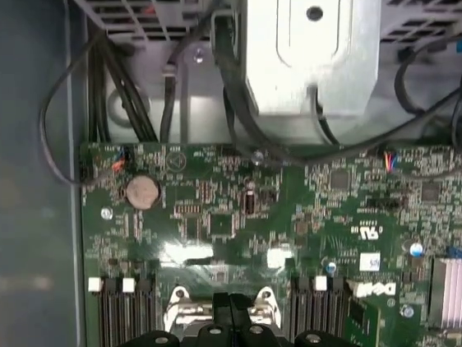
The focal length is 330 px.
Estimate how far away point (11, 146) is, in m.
0.138
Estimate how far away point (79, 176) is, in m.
0.202
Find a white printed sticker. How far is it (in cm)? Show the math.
Location: (370, 261)
Edges: (359, 261), (380, 261)
Size in pixels = 380 − 359 = 21 px
Physical size ≈ 1.3 cm
Depth = focal length × physical size / size in pixels = 330 × 1.3 / 21 = 20.4 cm
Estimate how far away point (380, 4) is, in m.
0.116
